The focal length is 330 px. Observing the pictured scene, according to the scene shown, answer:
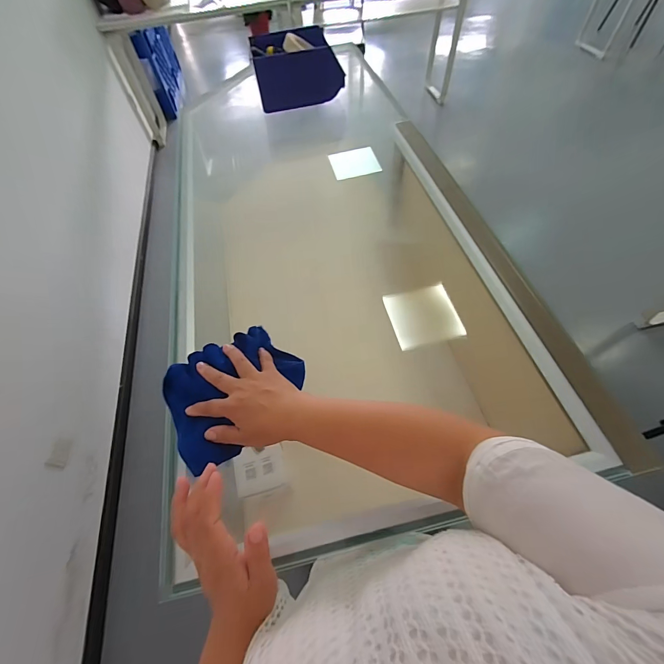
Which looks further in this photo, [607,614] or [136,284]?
[136,284]

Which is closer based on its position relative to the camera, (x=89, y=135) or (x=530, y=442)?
(x=530, y=442)

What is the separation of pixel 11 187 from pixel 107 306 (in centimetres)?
60.7

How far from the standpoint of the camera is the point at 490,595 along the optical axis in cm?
19.5

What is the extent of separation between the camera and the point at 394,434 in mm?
340

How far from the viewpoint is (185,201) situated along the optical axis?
693 mm

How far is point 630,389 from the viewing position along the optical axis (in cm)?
173.1

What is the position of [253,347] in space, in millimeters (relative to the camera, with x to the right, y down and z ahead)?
(-108, 21, 460)

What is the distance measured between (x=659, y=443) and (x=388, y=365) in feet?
3.102

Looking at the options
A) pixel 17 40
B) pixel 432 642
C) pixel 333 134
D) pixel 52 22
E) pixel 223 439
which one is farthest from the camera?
pixel 52 22

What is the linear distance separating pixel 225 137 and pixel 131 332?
1204 millimetres

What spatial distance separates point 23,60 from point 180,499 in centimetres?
175.6

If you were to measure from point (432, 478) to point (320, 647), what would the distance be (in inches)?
6.08

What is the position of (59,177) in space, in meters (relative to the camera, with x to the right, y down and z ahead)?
(-1.100, -0.623, 1.334)

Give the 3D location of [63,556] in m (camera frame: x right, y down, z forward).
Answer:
(-0.835, 0.698, 1.030)

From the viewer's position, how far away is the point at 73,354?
49.77 inches

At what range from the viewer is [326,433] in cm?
35.5

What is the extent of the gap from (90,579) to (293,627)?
1.380m

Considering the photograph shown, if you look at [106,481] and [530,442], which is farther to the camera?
[106,481]

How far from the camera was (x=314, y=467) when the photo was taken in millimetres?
640

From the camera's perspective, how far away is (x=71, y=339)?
4.182 ft

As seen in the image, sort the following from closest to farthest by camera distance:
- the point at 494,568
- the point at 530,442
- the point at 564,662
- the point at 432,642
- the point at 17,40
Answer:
the point at 564,662 → the point at 432,642 → the point at 494,568 → the point at 530,442 → the point at 17,40

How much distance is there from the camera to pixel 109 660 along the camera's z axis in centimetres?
113.8
